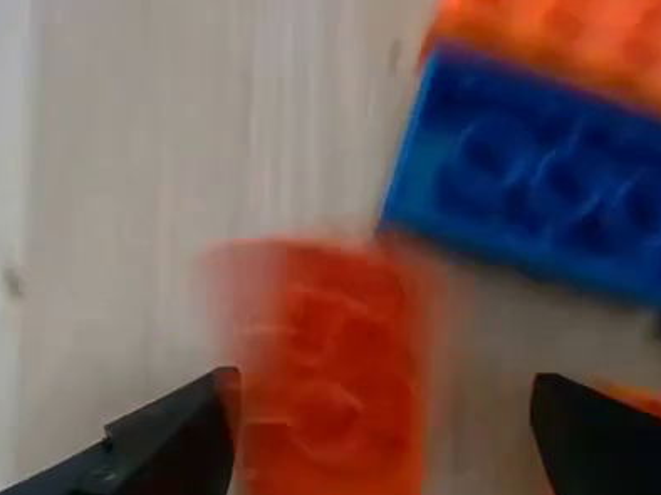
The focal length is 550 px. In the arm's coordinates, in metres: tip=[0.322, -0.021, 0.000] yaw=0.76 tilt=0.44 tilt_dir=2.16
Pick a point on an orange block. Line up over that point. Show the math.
Orange block: pixel (327, 381)
Where the gripper would land: (395, 398)
Error right in the picture ≈ -0.014 m
Error up in the picture ≈ 0.004 m
Picture right, in the arm's axes = (cos(yaw), sin(yaw)) = (cos(0.76), sin(0.76)) = (0.725, 0.689)
Picture up, in the arm's axes = (-sin(yaw), cos(yaw)) = (-0.689, 0.725)
Move = error right × picture right + error up × picture up = -0.014 × (0.725, 0.689) + 0.004 × (-0.689, 0.725) = (-0.013, -0.007) m
Target = tip + move = (0.322, -0.021) + (-0.013, -0.007) = (0.309, -0.028) m
Length of the move = √((-0.013)² + (-0.007)²) = 0.015 m
Lined up before the move (within 0.02 m)? 0.015 < 0.02, so yes
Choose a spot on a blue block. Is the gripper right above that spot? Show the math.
Blue block: pixel (567, 197)
Where the gripper would land: (395, 398)
Error right in the picture ≈ 0.031 m
Error up in the picture ≈ 0.038 m
Picture right, in the arm's axes = (cos(yaw), sin(yaw)) = (cos(0.76), sin(0.76)) = (0.725, 0.689)
Picture up, in the arm's axes = (-sin(yaw), cos(yaw)) = (-0.689, 0.725)
Move = error right × picture right + error up × picture up = 0.031 × (0.725, 0.689) + 0.038 × (-0.689, 0.725) = (-0.004, 0.049) m
Target = tip + move = (0.322, -0.021) + (-0.004, 0.049) = (0.318, 0.028) m
Length of the move = √((-0.004)² + 0.049²) = 0.049 m
Lined up (within 0.02 m)? 0.049 ≥ 0.02, so no
